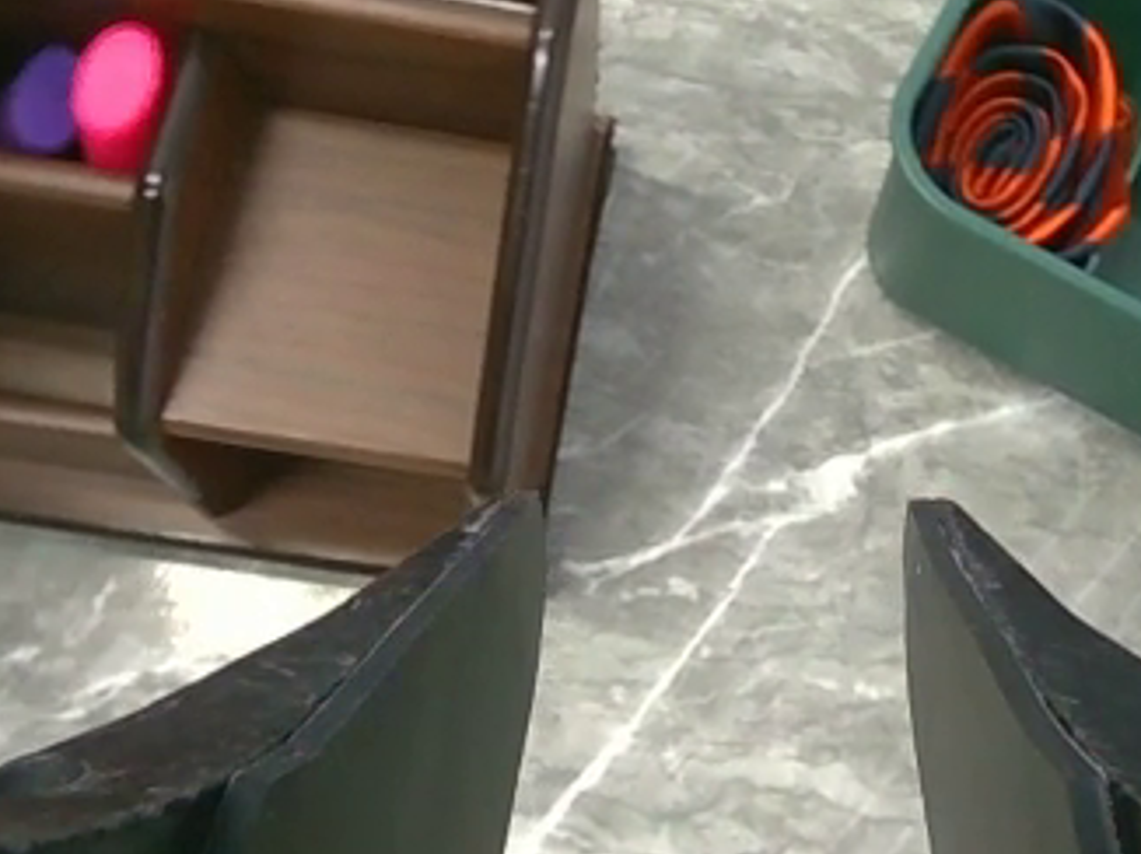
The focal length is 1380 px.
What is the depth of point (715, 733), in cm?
37.4
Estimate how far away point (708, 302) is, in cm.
41.6
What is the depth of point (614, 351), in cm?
40.7
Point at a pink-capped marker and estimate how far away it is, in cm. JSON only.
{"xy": [120, 82], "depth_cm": 28.4}
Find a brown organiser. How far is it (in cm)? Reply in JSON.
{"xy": [292, 344], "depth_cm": 30.4}
